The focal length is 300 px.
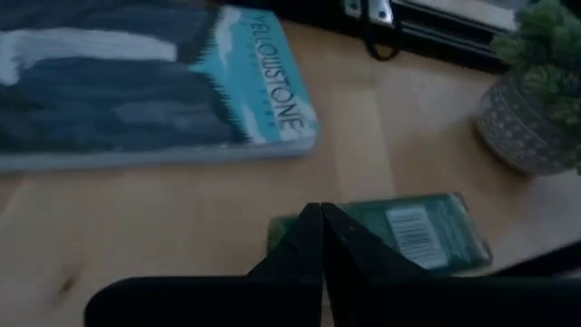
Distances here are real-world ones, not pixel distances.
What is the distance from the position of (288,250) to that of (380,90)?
8.88 inches

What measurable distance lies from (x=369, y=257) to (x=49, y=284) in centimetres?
14.3

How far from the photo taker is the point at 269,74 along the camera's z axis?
212 mm

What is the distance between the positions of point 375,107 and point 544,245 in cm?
16.1

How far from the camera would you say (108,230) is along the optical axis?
146 mm

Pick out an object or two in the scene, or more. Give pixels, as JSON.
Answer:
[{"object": "green-lidded spice jar", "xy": [413, 238]}]

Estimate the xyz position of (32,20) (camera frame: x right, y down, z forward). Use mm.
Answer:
(-170, -94, 191)

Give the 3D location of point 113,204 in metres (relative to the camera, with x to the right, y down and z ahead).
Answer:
(-0.094, 0.021, 0.153)

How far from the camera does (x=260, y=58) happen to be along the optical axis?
0.22 m

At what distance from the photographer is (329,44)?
0.907 feet

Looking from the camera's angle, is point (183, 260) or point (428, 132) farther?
point (428, 132)

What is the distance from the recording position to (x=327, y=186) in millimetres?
193

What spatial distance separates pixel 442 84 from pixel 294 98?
175 mm

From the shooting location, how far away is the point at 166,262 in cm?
14.5

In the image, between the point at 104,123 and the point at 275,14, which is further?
the point at 275,14

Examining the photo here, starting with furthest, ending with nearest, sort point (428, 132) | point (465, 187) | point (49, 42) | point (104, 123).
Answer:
point (428, 132), point (465, 187), point (49, 42), point (104, 123)

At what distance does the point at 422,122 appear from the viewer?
0.829 ft

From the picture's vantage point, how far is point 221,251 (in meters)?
0.15
